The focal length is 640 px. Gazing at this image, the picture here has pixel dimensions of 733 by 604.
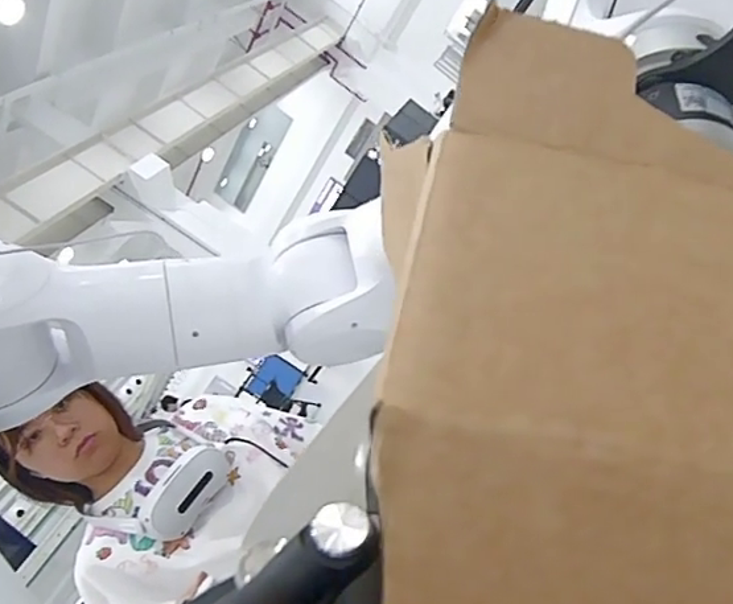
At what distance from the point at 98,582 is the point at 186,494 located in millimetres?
164

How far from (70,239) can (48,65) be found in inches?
50.45

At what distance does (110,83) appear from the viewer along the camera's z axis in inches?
216.09

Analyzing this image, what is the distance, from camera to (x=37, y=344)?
494mm

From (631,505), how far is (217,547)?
924 mm

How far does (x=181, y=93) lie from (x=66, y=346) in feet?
19.88

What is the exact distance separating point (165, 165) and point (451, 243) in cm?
563.2

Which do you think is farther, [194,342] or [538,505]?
[194,342]

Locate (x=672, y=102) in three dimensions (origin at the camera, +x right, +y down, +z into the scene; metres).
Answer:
(0.122, -0.081, 0.242)

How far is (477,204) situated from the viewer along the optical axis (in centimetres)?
9.9

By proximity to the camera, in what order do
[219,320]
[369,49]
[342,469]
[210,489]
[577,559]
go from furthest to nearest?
[369,49], [210,489], [219,320], [342,469], [577,559]

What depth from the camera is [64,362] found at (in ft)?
1.68

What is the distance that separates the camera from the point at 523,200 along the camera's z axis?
0.330 feet

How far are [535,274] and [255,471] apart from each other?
0.94 metres

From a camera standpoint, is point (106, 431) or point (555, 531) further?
point (106, 431)

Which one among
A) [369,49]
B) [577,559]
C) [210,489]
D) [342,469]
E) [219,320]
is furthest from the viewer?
[369,49]

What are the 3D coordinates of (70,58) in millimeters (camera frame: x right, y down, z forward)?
(-2242, -1859, 5110)

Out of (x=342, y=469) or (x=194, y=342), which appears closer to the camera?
(x=342, y=469)

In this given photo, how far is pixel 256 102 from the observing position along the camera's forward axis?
19.747ft

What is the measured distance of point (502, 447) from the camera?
0.193 feet

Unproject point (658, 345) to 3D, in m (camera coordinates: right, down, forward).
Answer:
(0.036, 0.005, 0.073)

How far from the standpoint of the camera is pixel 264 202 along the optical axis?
19.260 ft

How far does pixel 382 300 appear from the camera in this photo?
1.579 feet
